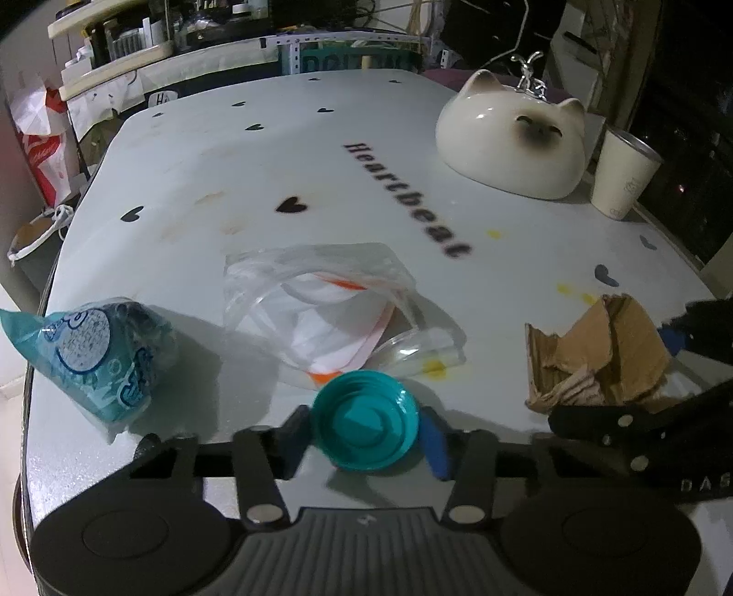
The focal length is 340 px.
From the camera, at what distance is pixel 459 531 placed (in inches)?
2.27

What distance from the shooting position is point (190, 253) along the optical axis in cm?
23.6

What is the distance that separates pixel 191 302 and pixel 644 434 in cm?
25.9

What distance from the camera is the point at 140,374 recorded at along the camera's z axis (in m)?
0.129

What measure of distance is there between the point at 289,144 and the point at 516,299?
1.019 ft

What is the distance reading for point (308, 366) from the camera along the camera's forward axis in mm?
183

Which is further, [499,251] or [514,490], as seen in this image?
[499,251]

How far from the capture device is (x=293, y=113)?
430 millimetres

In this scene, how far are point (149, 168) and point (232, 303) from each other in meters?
0.295

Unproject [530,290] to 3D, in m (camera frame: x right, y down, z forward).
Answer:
(0.123, -0.033, 0.232)

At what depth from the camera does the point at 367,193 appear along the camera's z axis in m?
0.293

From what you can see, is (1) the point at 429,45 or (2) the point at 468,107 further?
(1) the point at 429,45

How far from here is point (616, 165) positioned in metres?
0.271

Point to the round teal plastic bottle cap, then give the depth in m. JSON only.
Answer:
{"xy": [365, 421], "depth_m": 0.151}

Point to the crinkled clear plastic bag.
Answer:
[330,298]

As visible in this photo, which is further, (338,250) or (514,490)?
(338,250)

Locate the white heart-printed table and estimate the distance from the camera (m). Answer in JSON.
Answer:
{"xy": [376, 151], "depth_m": 0.349}

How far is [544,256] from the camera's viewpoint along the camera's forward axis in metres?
0.258

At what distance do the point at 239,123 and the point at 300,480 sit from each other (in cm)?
48.3

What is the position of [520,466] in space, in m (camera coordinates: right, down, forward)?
(0.045, 0.039, 0.088)
